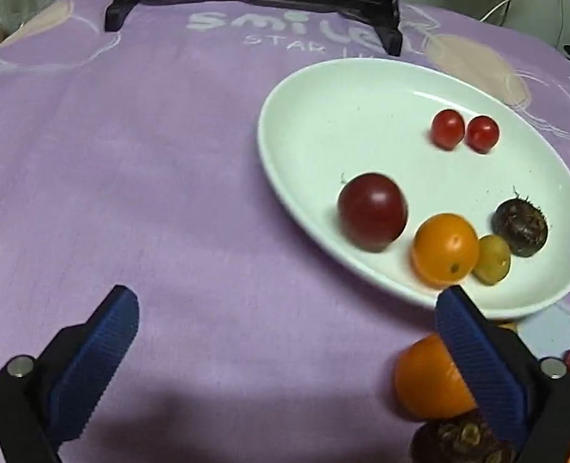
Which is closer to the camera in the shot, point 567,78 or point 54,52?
point 54,52

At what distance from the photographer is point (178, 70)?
302 mm

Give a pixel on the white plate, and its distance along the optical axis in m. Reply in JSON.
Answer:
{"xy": [285, 134], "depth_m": 0.252}

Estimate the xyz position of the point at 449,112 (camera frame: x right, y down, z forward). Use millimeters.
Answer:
(133, -93, 275)

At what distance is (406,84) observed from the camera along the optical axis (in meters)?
0.318

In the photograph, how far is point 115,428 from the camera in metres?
0.137

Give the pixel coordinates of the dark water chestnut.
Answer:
[521, 227]

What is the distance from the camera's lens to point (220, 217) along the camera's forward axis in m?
0.217

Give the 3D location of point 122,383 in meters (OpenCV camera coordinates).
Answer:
(-0.071, 0.070, 0.150)

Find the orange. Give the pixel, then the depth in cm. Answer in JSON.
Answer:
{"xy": [443, 249], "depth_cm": 18.0}

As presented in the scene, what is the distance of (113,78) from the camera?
0.282 metres

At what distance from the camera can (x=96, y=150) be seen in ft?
0.749

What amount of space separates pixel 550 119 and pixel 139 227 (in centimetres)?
45.8

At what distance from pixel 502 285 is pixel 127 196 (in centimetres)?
23.4

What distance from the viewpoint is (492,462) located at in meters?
0.127

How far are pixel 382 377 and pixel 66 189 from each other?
0.206 m

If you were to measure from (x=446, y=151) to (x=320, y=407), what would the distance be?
0.741ft

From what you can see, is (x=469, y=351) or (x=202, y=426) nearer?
(x=469, y=351)

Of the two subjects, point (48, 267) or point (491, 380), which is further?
point (48, 267)

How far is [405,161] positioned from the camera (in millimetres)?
274
